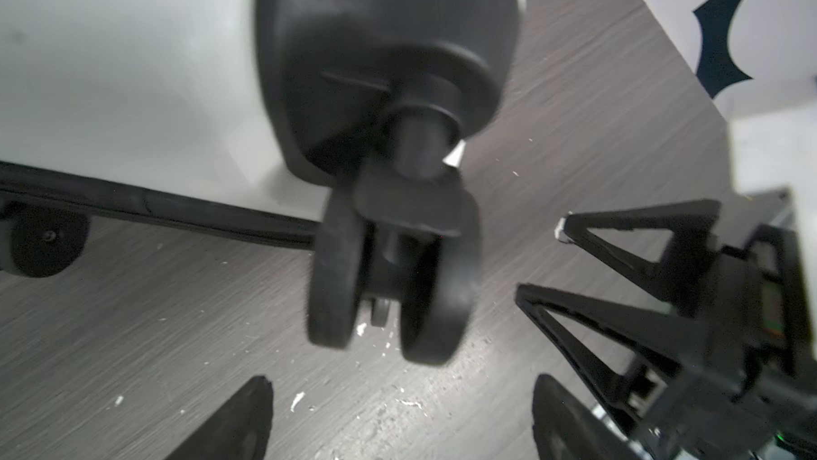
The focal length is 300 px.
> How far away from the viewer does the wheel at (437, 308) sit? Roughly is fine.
roughly 8 cm
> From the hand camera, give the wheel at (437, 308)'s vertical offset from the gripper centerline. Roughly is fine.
4 cm up
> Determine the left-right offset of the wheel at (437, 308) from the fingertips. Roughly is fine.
1 cm right
